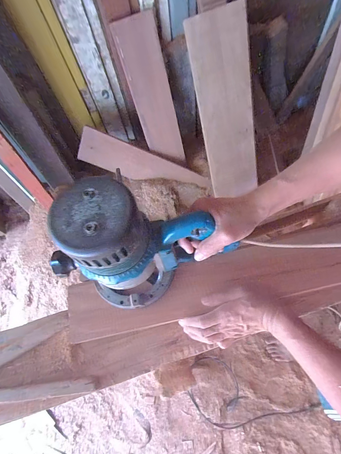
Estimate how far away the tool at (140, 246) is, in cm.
35.0
